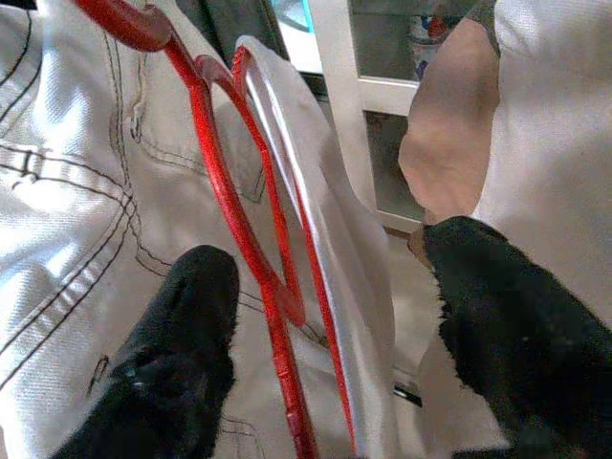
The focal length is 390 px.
Looking through the camera, pixel (x=6, y=100) is about 12 cm away.
The camera sees pixel (x=226, y=368) at a depth of 8 cm.
Comparing pixel (x=203, y=431) with pixel (x=230, y=219), the nearer to the camera is pixel (x=203, y=431).
Pixel (x=479, y=274) is at a depth of 8 cm.
In this image, the depth of pixel (x=552, y=295) is roughly 7 cm.
The estimated depth of pixel (x=224, y=334) from the camera is 8 cm.
The real-world distance between pixel (x=479, y=274) and pixel (x=6, y=100) is approximately 15 cm.
